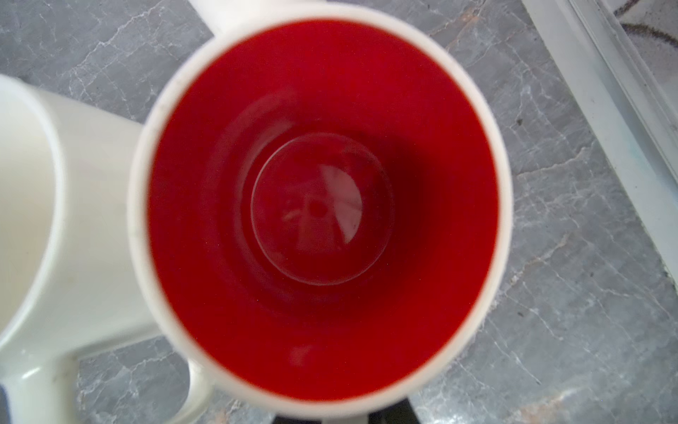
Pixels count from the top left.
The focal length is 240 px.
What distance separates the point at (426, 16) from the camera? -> 15.4 centimetres
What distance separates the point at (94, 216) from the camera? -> 6.3 centimetres
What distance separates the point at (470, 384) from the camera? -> 12.2 centimetres
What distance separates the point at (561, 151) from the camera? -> 13.4 centimetres
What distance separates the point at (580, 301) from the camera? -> 12.3 centimetres
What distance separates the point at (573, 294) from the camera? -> 12.3 centimetres
